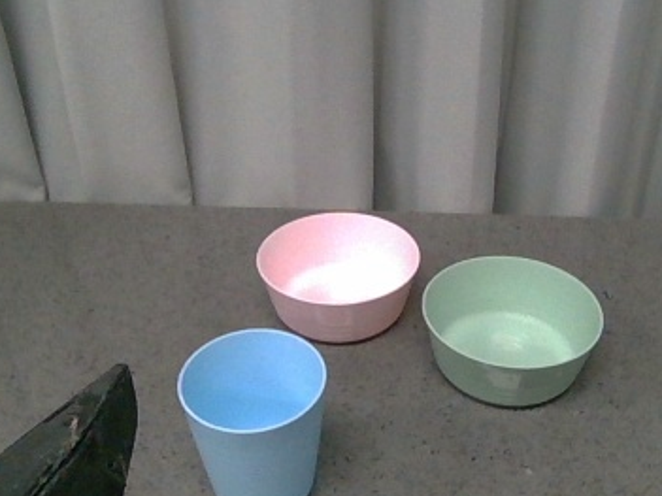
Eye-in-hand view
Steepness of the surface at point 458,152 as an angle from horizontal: 87 deg
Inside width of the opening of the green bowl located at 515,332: 111 millimetres
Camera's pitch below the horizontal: 33 deg
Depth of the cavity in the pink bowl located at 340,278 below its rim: 45 millimetres
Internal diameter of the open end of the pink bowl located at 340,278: 113 millimetres
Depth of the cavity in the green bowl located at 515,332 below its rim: 43 millimetres
